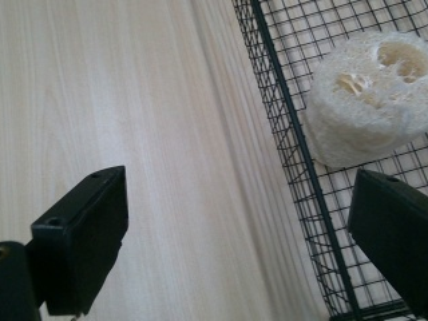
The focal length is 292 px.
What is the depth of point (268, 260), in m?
0.204
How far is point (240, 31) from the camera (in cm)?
24.6
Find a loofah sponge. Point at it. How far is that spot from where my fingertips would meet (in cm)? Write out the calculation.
Where the fingertips would meet: pixel (232, 177), depth ≈ 11.2 cm
Loofah sponge: pixel (376, 98), depth ≈ 13.7 cm
Forward = object depth - fingertip depth = 13.7 - 11.2 = 2.5 cm
Right of the fingertips ≈ 7.0 cm
Down from the fingertips ≈ -3.6 cm
Straight-line distance = sqrt(forward^2 + right^2 + down^2) = sqrt(2.5^2 + 7.0^2 + (-3.6)^2) = 8.3 cm
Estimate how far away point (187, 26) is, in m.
0.252
